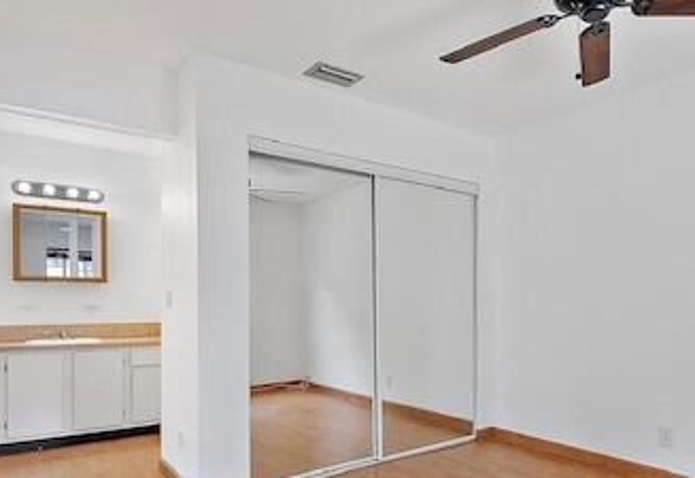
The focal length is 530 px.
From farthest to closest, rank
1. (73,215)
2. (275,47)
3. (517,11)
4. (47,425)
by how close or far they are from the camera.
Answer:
1. (73,215)
2. (47,425)
3. (275,47)
4. (517,11)

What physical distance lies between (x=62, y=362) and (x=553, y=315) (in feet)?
12.9

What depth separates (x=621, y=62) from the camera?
3.29m

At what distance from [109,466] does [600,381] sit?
3613mm

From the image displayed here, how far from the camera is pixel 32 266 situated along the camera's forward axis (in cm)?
477

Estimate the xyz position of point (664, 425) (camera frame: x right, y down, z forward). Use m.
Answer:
(2.10, 1.24, 3.26)

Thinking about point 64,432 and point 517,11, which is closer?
point 517,11

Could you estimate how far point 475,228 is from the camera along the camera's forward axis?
4608mm

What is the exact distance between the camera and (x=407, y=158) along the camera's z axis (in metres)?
4.14

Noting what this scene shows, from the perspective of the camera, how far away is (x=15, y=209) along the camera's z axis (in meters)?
4.73

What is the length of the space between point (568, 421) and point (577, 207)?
5.42 ft

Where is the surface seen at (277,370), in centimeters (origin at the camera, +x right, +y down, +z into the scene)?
(-47, 94, 368)

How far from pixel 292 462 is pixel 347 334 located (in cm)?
98

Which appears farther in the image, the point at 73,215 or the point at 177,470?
the point at 73,215

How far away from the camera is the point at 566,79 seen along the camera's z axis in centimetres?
351

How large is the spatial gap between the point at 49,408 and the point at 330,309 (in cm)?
238

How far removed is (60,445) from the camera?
4317mm

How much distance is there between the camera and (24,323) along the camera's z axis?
474 cm

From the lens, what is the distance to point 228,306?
3.20m

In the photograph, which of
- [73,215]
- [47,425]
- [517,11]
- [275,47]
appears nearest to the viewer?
[517,11]

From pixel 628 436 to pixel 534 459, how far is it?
28.3 inches

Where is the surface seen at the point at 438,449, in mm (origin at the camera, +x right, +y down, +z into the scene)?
(755, 1718, 4101)

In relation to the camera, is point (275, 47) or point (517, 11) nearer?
point (517, 11)
